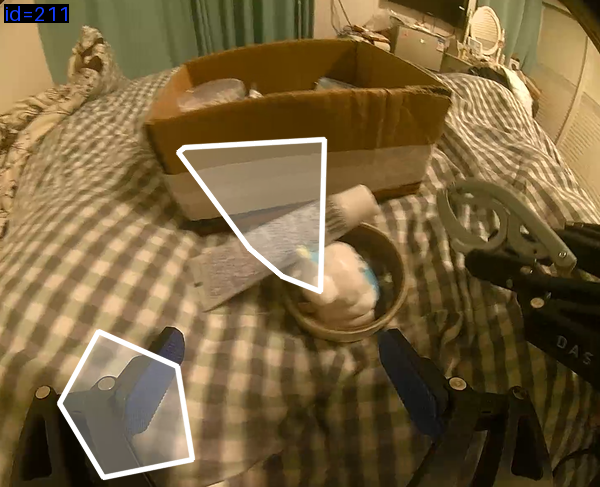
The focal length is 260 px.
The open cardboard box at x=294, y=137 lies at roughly fifteen centimetres from the camera.
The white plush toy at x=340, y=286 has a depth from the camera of thirteen centimetres.
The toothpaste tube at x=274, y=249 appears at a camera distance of thirteen centimetres.
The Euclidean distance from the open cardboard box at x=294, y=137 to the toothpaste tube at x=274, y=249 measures seven centimetres.
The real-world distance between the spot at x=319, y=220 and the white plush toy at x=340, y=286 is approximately four centimetres.
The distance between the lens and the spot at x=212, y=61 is twenty-three centimetres.
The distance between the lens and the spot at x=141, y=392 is six centimetres.
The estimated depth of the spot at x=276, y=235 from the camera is thirteen centimetres.
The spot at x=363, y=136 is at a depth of sixteen centimetres.
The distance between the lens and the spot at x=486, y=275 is twelve centimetres.
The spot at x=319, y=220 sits thirteen centimetres from the camera.
